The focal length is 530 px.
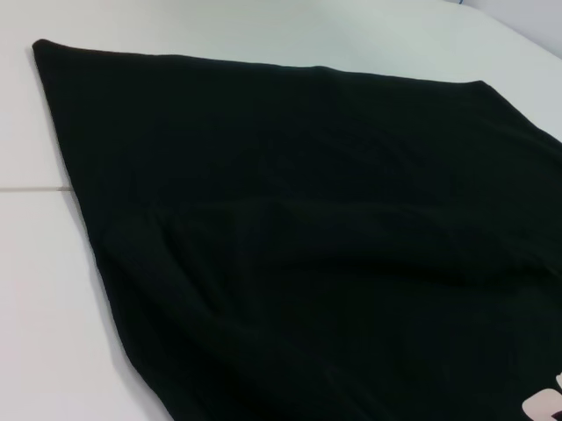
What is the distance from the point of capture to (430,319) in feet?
0.994

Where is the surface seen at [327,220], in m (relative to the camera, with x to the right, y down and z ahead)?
(0.034, 0.005, 0.350)

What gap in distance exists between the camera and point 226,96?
0.451 metres

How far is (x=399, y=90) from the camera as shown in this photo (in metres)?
0.578

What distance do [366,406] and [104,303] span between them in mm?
129

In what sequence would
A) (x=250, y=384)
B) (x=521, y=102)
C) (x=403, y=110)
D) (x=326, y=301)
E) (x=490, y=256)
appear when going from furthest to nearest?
(x=521, y=102) > (x=403, y=110) > (x=490, y=256) > (x=326, y=301) > (x=250, y=384)

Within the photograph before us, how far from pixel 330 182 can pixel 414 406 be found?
0.589 ft

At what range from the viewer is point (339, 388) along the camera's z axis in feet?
0.799

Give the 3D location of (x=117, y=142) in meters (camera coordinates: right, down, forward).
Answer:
(-0.103, -0.047, 0.352)

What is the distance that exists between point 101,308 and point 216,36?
0.383 meters

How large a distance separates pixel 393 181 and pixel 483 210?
0.242ft

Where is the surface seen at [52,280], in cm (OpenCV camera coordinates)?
(-10.5, 3.1, 25.3)

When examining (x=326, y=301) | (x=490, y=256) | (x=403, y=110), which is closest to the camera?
(x=326, y=301)

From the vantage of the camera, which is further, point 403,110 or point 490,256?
point 403,110

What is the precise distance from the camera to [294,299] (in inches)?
11.14

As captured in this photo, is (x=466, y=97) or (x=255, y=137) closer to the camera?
(x=255, y=137)

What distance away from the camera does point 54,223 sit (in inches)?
11.15

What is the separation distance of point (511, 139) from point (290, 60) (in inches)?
9.56

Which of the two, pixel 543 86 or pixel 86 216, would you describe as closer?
pixel 86 216

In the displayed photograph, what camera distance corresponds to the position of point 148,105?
0.401 m

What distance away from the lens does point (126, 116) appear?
1.251 feet

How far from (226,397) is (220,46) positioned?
0.396 meters

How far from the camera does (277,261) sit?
30.3 centimetres
